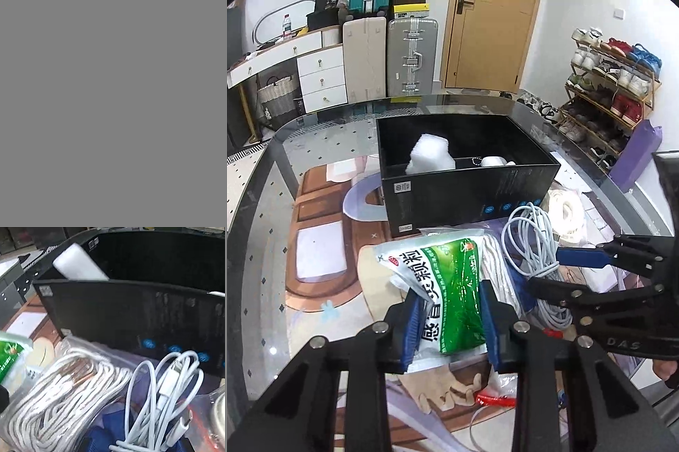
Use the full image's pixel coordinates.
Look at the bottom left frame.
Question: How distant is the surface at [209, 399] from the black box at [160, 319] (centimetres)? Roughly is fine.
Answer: about 7 cm

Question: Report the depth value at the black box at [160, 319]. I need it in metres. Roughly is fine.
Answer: about 0.14 m

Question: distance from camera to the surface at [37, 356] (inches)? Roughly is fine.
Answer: about 8 in

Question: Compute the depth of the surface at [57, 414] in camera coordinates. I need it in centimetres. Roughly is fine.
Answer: about 12 cm

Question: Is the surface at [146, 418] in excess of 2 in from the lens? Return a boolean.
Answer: true

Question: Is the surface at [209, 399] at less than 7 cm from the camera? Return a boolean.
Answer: false

